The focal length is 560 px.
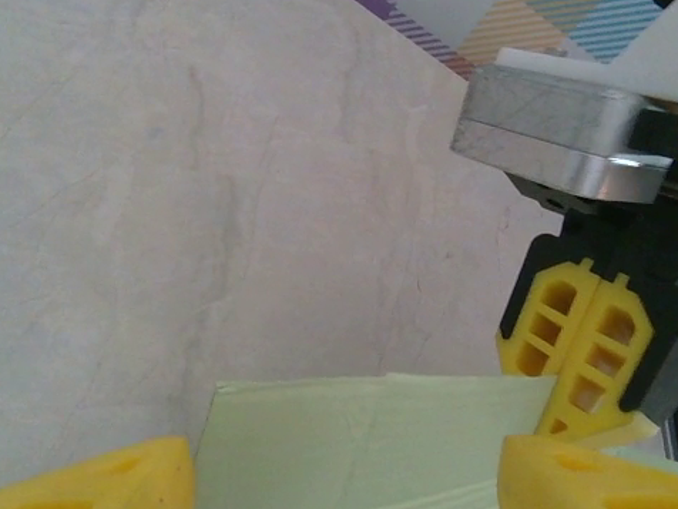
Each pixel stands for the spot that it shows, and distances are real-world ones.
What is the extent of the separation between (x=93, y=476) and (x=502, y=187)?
49.4 cm

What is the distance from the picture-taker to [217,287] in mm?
314

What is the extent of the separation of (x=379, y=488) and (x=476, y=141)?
0.088 metres

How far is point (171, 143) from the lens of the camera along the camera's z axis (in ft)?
1.155

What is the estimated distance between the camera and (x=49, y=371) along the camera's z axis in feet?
0.813

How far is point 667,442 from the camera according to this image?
44.6cm

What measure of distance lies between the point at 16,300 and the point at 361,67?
361 mm

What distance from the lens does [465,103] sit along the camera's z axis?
142 mm

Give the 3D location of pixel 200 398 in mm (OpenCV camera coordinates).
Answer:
(-68, 71, 275)

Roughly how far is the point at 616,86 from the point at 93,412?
238 mm

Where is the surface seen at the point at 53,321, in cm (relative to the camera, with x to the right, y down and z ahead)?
(-13.3, 3.1, 26.0)

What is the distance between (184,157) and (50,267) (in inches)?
4.42

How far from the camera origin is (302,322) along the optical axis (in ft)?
1.084

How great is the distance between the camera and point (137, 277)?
0.962 ft

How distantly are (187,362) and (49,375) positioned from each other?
6.3 centimetres

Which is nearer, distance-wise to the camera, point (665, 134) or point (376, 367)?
point (665, 134)

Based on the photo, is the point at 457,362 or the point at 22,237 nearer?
the point at 22,237

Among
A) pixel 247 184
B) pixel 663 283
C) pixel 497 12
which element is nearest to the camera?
pixel 663 283

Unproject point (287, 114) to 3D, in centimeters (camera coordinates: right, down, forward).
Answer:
(-3.9, -10.5, 42.3)

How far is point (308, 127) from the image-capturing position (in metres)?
0.427

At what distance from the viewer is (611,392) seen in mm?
164

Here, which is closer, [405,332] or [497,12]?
[405,332]

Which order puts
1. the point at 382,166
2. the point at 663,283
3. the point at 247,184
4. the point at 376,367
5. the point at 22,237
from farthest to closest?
the point at 382,166 → the point at 247,184 → the point at 376,367 → the point at 22,237 → the point at 663,283
